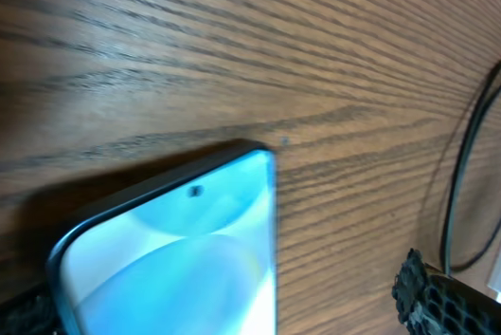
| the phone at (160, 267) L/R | left |
